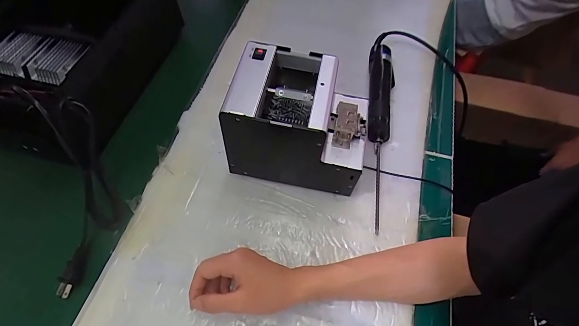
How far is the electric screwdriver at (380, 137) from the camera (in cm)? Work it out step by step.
Edges: (383, 44), (378, 234)
True span parallel to the image plane ≈ 30.1 cm
Apparent span = √((383 − 378)² + (234 − 44)²) = 190 px
Focal length ≈ 330 px
Depth = focal length × true span / apparent span = 330 × 30.1 / 190 = 52.3 cm
